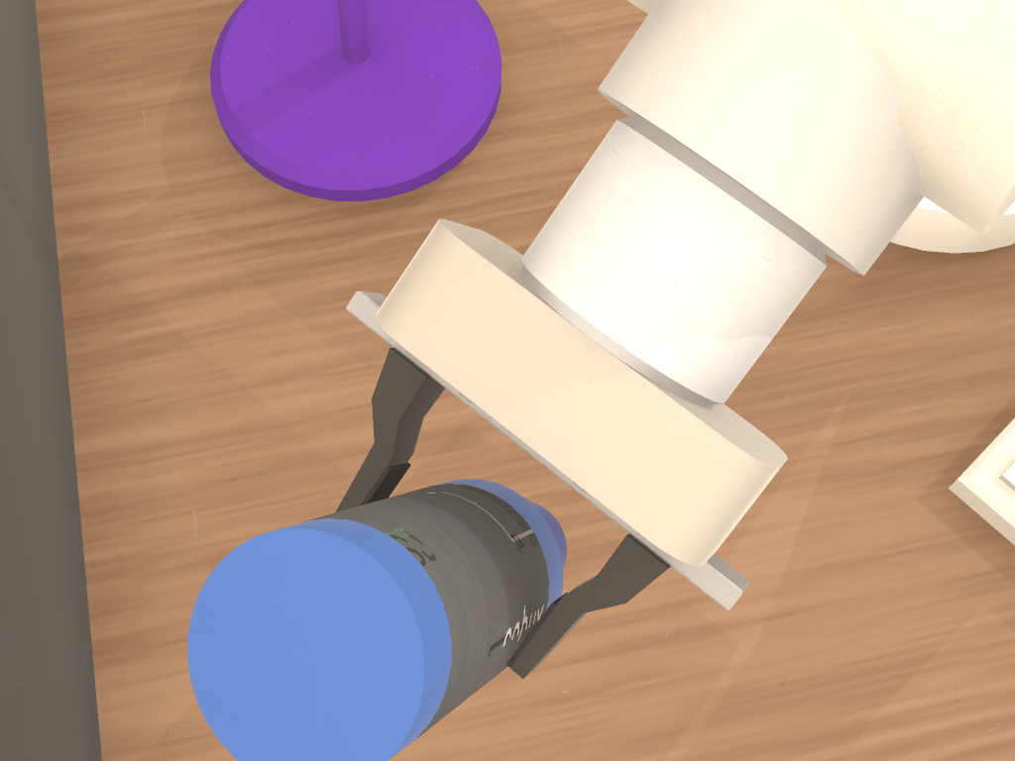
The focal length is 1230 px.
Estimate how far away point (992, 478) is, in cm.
42.5
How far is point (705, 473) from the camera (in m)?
0.27
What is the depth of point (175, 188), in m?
0.49
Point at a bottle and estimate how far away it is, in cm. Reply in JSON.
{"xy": [370, 620], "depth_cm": 23.8}
